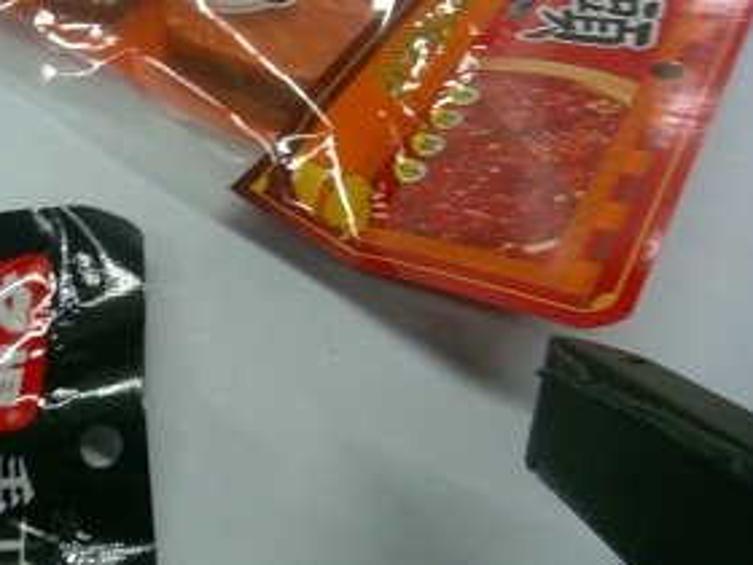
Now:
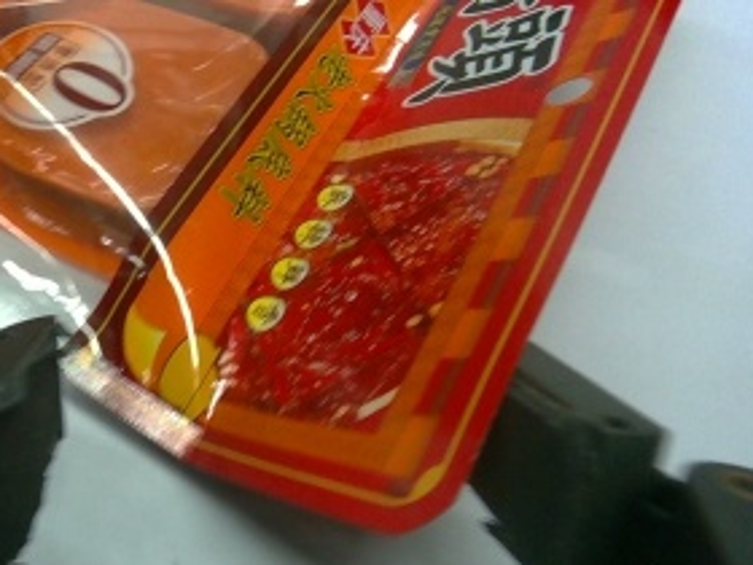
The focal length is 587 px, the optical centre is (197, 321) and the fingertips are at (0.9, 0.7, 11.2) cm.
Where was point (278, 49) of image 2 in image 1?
out of view
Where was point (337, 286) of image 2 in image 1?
[477, 160]
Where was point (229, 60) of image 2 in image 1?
out of view
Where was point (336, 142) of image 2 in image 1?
[461, 53]
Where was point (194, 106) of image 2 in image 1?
[348, 8]
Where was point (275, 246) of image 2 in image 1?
[414, 121]
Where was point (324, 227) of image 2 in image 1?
[454, 115]
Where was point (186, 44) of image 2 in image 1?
out of view
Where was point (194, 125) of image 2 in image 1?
[349, 21]
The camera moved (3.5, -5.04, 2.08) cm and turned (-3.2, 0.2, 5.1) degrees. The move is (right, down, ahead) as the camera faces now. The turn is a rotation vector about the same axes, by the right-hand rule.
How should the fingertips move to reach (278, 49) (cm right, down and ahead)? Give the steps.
Match in image 1: out of view, so can't triangulate
Depth by eye ≈ 14.8 cm
Right of the camera = (x - centre x) · depth / focal length = (278 - 197) · 14.8 / 587 = 2.0 cm
Down from the camera = (y - centre y) · depth / focal length = (49 - 321) · 14.8 / 587 = -6.9 cm
Offset = (right, down, depth) - fingertips = (2.0, -6.9, 14.8) - (0.9, 0.7, 11.2) = (1.1, -7.6, 3.6) cm
Between the fingers? no
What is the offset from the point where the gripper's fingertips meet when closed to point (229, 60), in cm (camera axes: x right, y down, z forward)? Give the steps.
Match in image 1: out of view, so can't triangulate
Depth by eye ≈ 14.6 cm
Right of the camera = (x - centre x) · depth / focal length = (229 - 197) · 14.6 / 587 = 0.8 cm
Down from the camera = (y - centre y) · depth / focal length = (60 - 321) · 14.6 / 587 = -6.5 cm
Offset = (right, down, depth) - fingertips = (0.8, -6.5, 14.6) - (0.9, 0.7, 11.2) = (-0.1, -7.2, 3.4) cm
Between the fingers? no
